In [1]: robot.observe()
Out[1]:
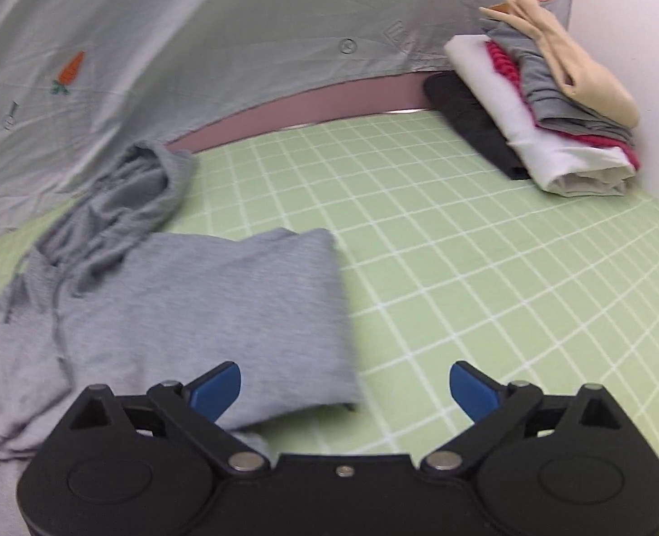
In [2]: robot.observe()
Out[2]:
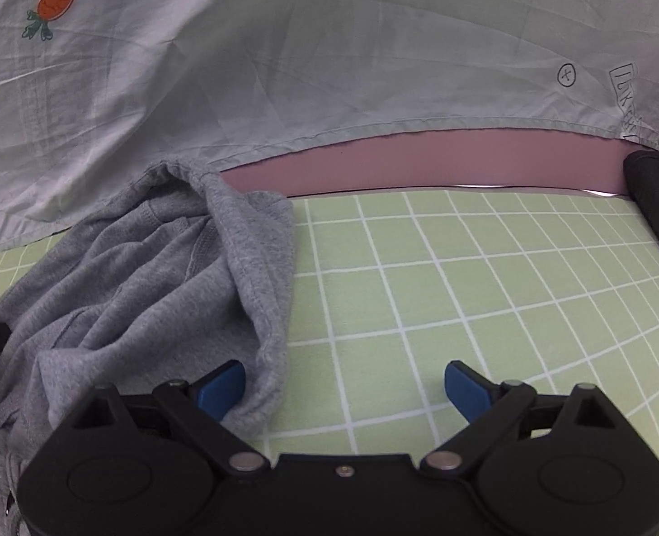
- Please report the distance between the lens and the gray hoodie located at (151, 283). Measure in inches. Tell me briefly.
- About 6.1 in from the camera.
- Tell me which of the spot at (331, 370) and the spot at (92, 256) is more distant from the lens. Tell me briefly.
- The spot at (92, 256) is the more distant one.
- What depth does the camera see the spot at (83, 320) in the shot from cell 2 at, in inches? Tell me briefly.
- 5.6 in from the camera.
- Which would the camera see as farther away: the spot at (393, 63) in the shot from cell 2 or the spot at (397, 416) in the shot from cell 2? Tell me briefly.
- The spot at (393, 63) in the shot from cell 2 is farther.
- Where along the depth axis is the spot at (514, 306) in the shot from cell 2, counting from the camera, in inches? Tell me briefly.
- About 7.4 in.
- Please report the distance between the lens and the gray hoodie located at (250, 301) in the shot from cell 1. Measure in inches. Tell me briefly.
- Roughly 9.8 in from the viewpoint.
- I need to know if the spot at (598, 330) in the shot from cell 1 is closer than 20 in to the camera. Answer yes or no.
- Yes.
